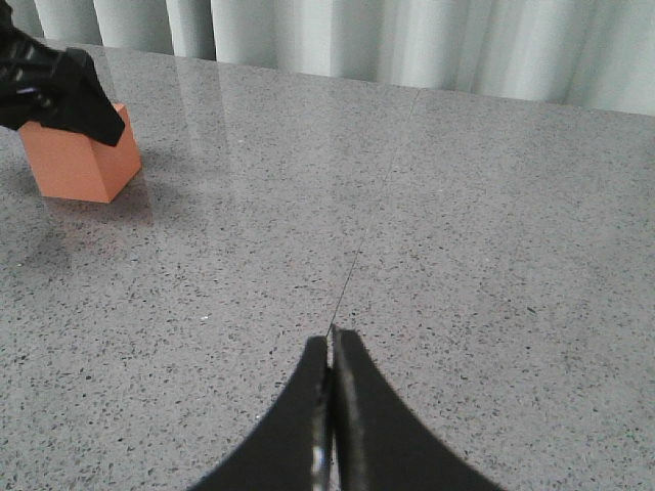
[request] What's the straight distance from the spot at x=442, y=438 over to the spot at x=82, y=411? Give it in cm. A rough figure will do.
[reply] 19
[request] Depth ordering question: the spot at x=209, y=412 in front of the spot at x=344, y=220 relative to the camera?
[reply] yes
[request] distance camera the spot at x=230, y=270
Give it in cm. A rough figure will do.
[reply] 36
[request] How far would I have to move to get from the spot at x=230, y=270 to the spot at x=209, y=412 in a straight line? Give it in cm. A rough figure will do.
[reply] 11
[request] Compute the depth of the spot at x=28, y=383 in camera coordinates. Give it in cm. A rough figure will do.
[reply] 28
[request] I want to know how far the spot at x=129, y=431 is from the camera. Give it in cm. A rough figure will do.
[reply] 26
